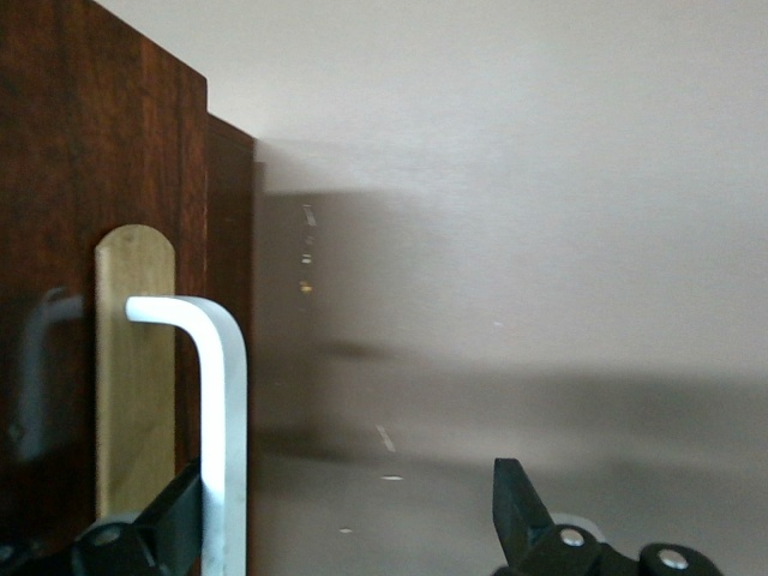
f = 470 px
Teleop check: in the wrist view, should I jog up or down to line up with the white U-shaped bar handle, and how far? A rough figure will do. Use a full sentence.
In the gripper's frame, the white U-shaped bar handle sits relative to its pointing line, up or down, at 55 mm up.
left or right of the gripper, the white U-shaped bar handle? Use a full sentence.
Relative to my fingers, the white U-shaped bar handle is on my left.
